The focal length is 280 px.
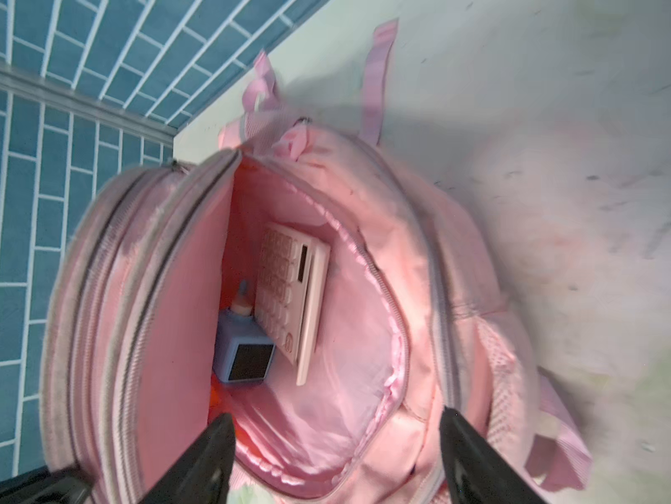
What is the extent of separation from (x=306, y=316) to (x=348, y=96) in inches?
9.92

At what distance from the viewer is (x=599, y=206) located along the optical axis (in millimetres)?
183

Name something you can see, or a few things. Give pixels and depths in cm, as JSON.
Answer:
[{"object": "bag", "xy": [425, 261], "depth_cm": 14.1}, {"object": "pale calculator", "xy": [294, 300], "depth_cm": 19.4}]

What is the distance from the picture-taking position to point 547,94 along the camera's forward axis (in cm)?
20.7

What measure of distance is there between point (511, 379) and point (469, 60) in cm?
23.6

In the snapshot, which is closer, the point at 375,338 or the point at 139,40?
the point at 375,338

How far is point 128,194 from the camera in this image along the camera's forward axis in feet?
0.470

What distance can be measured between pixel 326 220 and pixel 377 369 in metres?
0.090

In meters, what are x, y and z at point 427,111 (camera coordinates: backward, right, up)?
(-0.265, 0.084, 0.119)

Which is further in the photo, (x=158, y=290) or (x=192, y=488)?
(x=158, y=290)

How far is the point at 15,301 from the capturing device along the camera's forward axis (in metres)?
0.495

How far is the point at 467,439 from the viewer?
3.01 inches

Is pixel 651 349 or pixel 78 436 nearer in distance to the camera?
pixel 78 436

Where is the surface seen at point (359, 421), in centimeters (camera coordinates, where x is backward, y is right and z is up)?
(-17.5, 1.5, -10.0)

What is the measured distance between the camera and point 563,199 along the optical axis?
195 millimetres

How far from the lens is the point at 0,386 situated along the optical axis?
0.472 m

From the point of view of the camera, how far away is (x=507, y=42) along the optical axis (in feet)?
0.747

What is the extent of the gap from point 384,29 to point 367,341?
0.986ft
